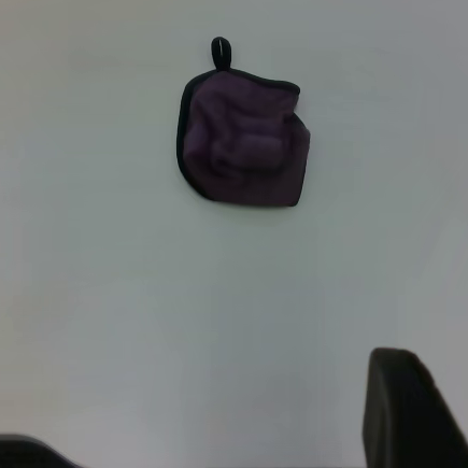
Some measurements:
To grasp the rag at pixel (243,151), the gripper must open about 11.7 cm.
